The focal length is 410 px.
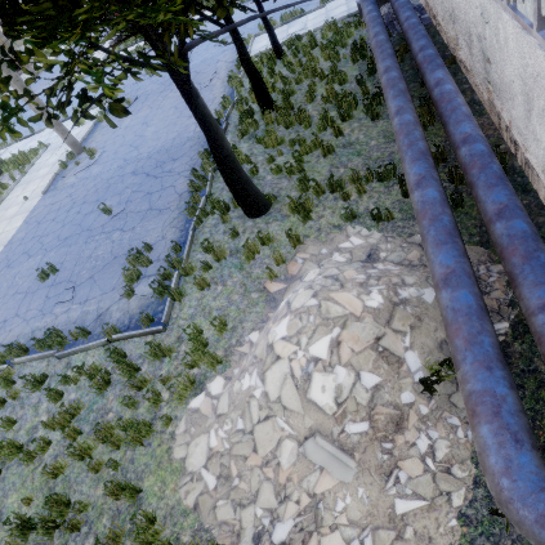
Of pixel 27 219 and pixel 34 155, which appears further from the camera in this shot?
pixel 34 155

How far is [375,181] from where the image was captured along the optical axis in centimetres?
939

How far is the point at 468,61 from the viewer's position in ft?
32.4

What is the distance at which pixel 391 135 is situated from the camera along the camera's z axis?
1030 centimetres

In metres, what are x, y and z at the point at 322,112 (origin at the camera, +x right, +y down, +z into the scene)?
(1.63, -5.01, 12.72)

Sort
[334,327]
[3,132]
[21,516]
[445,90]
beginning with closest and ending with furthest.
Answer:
[334,327] < [3,132] < [21,516] < [445,90]

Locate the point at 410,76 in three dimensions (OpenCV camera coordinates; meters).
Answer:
(4.16, -5.86, 11.87)

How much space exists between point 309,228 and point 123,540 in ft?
21.4

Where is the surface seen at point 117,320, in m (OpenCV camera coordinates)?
(-3.61, 1.12, 10.22)

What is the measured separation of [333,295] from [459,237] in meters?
2.07

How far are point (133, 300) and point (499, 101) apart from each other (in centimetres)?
940

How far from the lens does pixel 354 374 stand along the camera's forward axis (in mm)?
5670

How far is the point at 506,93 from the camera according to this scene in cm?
738

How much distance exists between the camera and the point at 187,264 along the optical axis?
994 cm

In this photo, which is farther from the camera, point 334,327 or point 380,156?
point 380,156

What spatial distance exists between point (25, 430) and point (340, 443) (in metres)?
7.02

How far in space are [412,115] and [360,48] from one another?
7072mm

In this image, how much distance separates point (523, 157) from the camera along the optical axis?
24.2 ft

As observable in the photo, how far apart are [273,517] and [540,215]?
6.44 metres

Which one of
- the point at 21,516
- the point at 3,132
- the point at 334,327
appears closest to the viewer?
the point at 334,327

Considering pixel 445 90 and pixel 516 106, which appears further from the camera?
pixel 445 90

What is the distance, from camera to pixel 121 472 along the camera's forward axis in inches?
288

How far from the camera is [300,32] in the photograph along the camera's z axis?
18759 mm
